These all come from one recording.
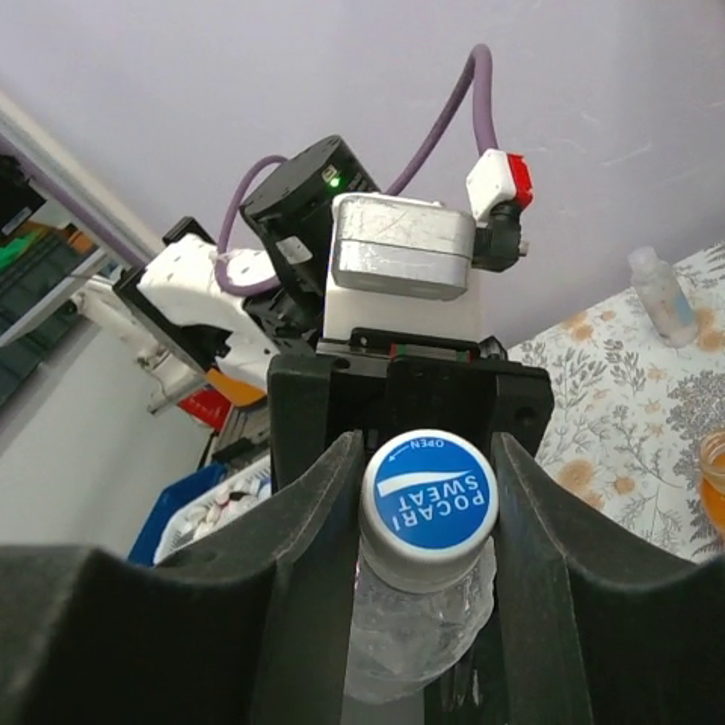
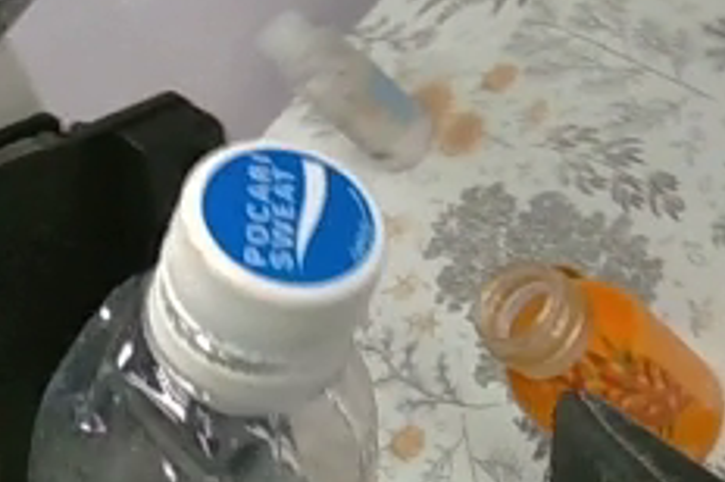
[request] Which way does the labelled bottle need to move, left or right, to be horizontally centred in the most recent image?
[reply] left
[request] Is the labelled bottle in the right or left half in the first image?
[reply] right
